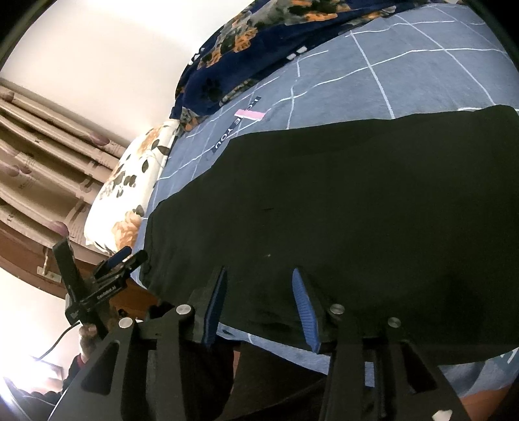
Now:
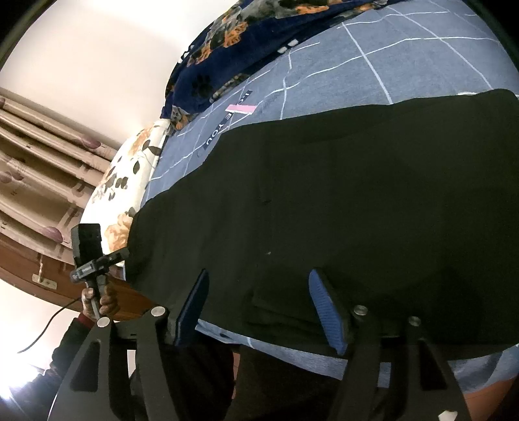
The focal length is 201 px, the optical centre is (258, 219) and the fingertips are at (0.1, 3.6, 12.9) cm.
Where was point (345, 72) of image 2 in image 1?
[350, 82]
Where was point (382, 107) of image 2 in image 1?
[383, 121]
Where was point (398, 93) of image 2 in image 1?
[400, 107]
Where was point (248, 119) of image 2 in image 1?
[256, 125]
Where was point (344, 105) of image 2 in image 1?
[346, 118]
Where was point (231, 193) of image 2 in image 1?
[238, 201]
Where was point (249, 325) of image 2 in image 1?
[249, 322]
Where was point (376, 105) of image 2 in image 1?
[377, 119]
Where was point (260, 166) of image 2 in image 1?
[267, 177]
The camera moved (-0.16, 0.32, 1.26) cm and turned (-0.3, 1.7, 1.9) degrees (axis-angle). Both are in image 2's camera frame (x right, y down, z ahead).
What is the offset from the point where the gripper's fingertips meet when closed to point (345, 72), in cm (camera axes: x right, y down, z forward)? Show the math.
Match in image 1: (350, 82)
Lens distortion: too large to triangulate
Depth by eye ≈ 16.4 cm
Right of the camera ≈ 10.0 cm
Down from the camera ≈ -16.8 cm
Offset = (right, down, depth) - fingertips = (10.0, -16.8, 16.4) - (0.1, 3.6, 12.9) = (9.9, -20.4, 3.5) cm
Would closing now pinch that exact spot? no
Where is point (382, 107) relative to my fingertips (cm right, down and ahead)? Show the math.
Match in image 1: (383, 121)
Lens distortion: too large to triangulate
Depth by eye ≈ 11.4 cm
Right of the camera ≈ 9.6 cm
Down from the camera ≈ -8.7 cm
Offset = (right, down, depth) - fingertips = (9.6, -8.7, 11.4) - (0.1, 3.6, 12.9) = (9.5, -12.3, -1.5) cm
Would closing now pinch that exact spot? no
